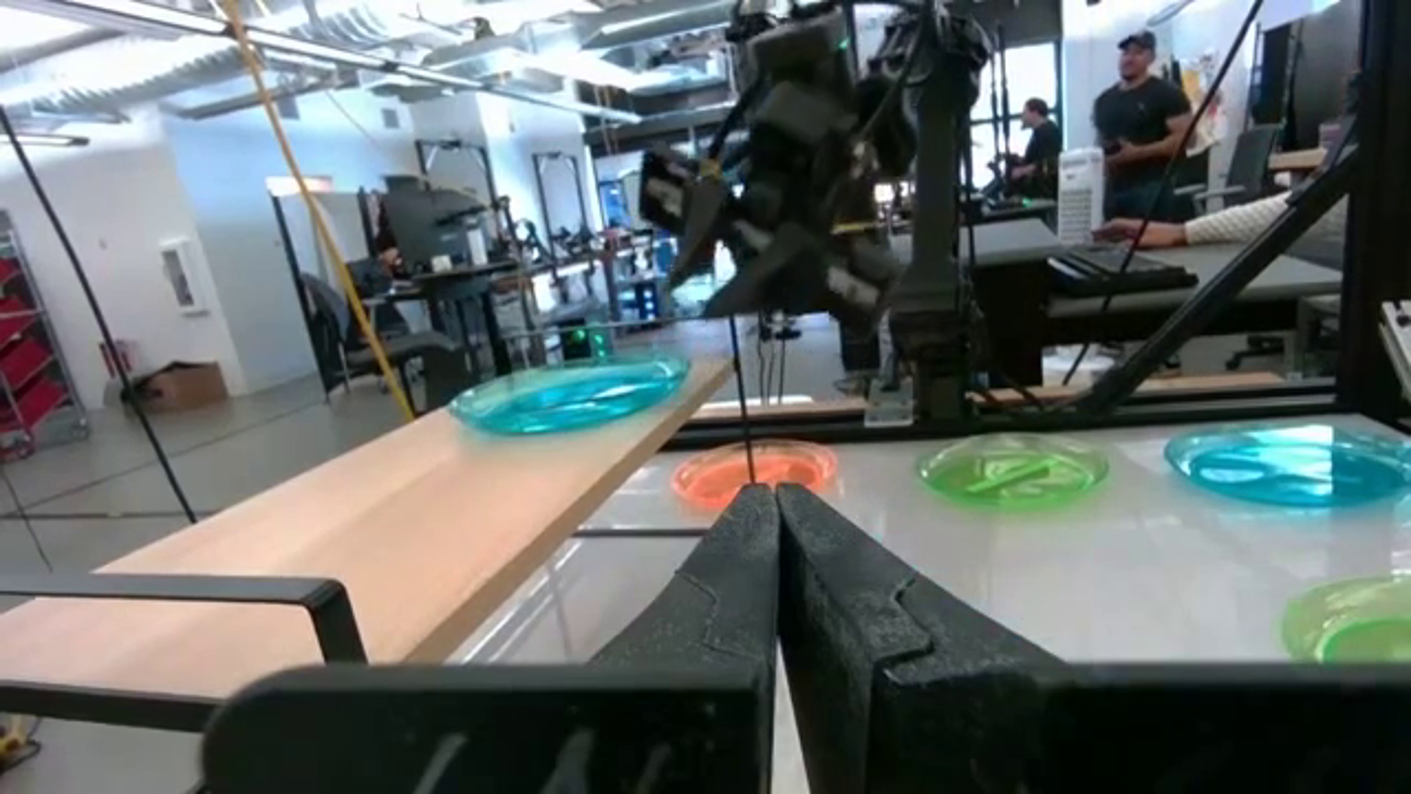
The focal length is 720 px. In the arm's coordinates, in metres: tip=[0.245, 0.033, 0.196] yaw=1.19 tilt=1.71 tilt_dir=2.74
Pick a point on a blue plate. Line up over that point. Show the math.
Blue plate: pixel (576, 395)
Spot straight below the gripper: below the image
Error right in the image: about -0.106 m
Error up in the image: about 0.361 m
Image right, in the arm's axes = (cos(yaw), sin(yaw)) = (cos(1.19), sin(1.19)) = (0.372, 0.928)
Image up, in the arm's axes = (-sin(yaw), cos(yaw)) = (-0.928, 0.372)
Move = error right * image right + error up * image up = -0.106 * (0.372, 0.928) + 0.361 * (-0.928, 0.372) = (-0.374, 0.036) m
Target = tip + move = (0.245, 0.033) + (-0.374, 0.036) = (-0.129, 0.069) m
Distance to move = sqrt((-0.374)^2 + 0.036^2) = 0.376 m
Lined up already (within 0.02 m)? 0.376 >= 0.02, so no
